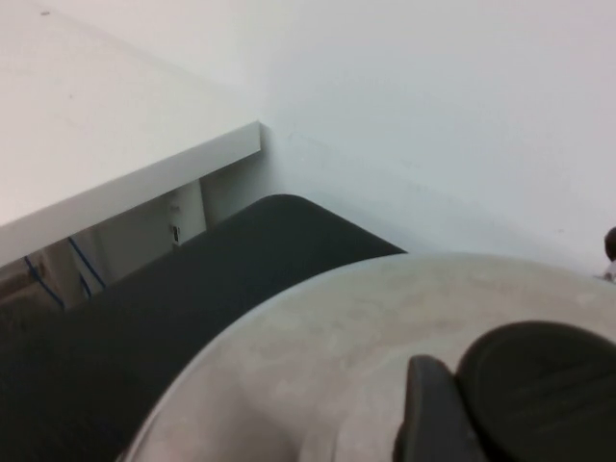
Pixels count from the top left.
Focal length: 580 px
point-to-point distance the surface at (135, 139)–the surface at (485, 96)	33.2 cm
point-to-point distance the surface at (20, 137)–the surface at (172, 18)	21.2 cm
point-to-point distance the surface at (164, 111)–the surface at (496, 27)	35.8 cm
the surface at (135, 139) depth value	57.0 cm
